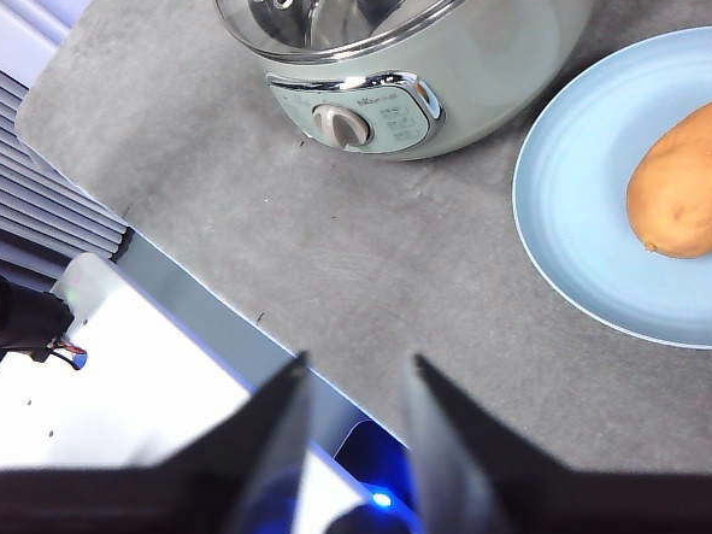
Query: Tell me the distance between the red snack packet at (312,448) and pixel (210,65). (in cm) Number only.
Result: Not in frame
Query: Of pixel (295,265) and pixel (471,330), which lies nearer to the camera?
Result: pixel (471,330)
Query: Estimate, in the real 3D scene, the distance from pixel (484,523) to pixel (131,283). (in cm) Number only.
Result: 49.0
